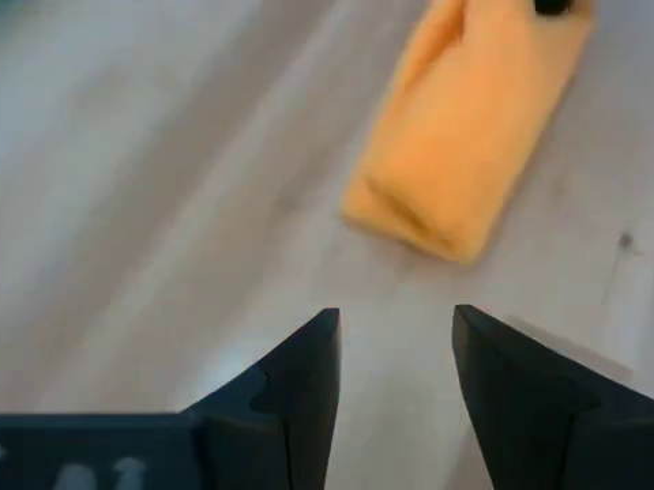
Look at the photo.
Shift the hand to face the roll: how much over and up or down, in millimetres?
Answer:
32mm right, 41mm up
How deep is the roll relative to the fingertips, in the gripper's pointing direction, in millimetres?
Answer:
around 76mm
